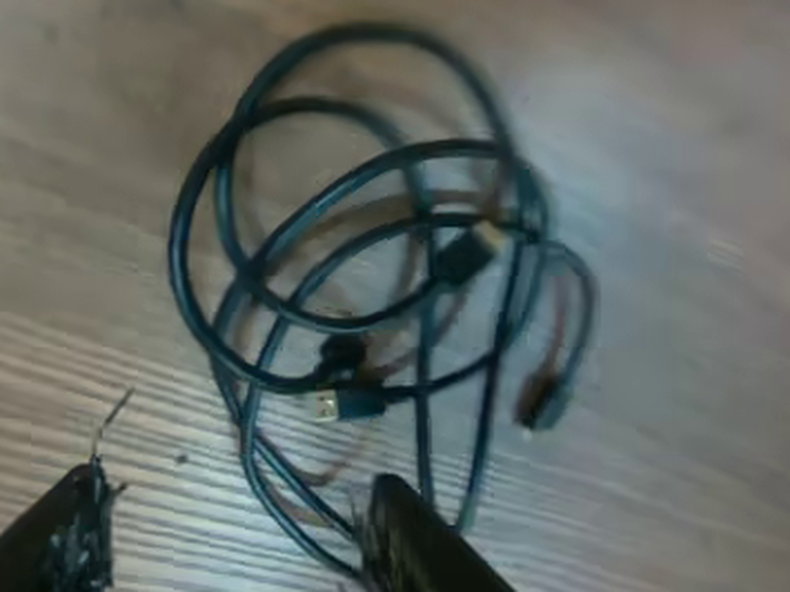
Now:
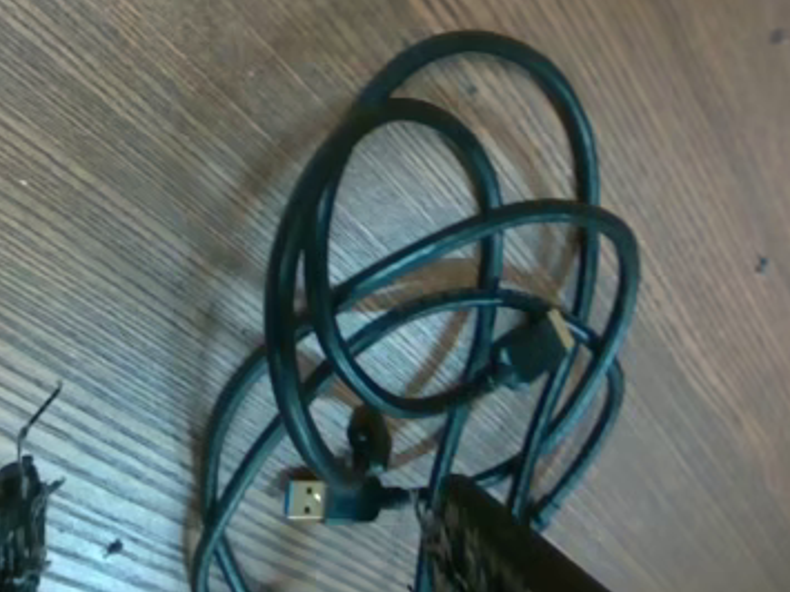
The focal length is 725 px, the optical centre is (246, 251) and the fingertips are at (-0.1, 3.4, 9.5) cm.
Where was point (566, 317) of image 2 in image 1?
[499, 223]
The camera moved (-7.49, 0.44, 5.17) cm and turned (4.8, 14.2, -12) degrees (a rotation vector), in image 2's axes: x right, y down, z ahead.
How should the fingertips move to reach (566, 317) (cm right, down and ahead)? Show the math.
In image 1: (499, 223)
Lens distortion: small
With the camera's turn undone = (499, 223) rotated by (-4.8, -14.2, 12) degrees = (306, 316)
Parallax in x = 306 - 566 = -260 px
Pixels from centre = 306 - 246 = 60 px
Depth = (focal length × move right - pixels from centre × move ahead) / parallax = (725 × (-7.49) - 60 × 5.17) / (-260) = (-5430.25 - 310.2) / (-260) = -5740.45 / (-260) = 22.1 cm
Right of the camera = (x - centre x) × depth / focal length = (566 - 246) × 22.1 / 725 = 9.8 cm
Down from the camera = (y - centre y) × depth / focal length = (317 - 251) × 22.1 / 725 = 2.0 cm
From the fingertips = (right, down, depth) - fingertips = (9.8, 2.0, 22.1) - (-0.1, 3.4, 9.5) = (9.9, -1.4, 12.6) cm
Would the fingertips close on that exact spot? no
